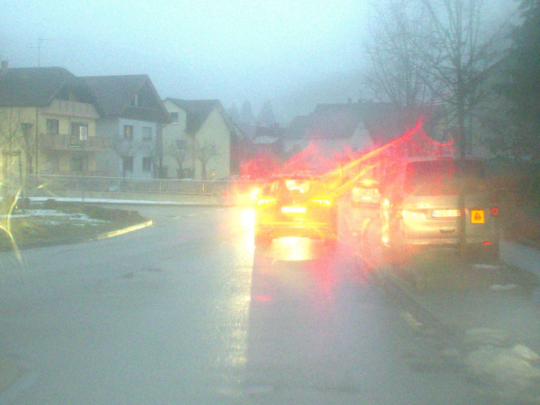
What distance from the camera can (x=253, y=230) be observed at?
86.9 ft

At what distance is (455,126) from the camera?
17829 millimetres

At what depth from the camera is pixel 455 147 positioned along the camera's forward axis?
1806 cm

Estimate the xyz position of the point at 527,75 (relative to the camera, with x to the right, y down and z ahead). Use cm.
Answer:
(372, -182, 1802)

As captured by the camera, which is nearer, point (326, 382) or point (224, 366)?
point (326, 382)

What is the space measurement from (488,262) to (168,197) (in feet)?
121

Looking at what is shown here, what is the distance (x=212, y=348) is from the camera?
1105cm

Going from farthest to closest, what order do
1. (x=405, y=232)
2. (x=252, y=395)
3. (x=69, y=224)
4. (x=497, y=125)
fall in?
(x=69, y=224), (x=405, y=232), (x=497, y=125), (x=252, y=395)

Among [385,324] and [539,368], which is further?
[385,324]

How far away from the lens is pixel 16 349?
10903 mm

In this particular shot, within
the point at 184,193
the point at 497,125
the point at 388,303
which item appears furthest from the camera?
the point at 184,193

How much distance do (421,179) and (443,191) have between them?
1.36ft

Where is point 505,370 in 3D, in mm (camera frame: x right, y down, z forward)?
(1814, 1283, 9617)

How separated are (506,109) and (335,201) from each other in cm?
880

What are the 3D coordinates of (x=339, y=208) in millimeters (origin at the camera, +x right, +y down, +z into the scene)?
(1477, 124, 26622)

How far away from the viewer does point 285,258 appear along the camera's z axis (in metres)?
26.5

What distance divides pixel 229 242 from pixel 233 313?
42.0 feet

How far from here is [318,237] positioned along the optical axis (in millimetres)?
26523

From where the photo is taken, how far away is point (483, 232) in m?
21.1

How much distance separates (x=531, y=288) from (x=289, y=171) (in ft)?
35.0

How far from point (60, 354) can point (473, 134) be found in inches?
351

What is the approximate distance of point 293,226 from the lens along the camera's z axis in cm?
2662

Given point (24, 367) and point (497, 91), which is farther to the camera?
point (497, 91)
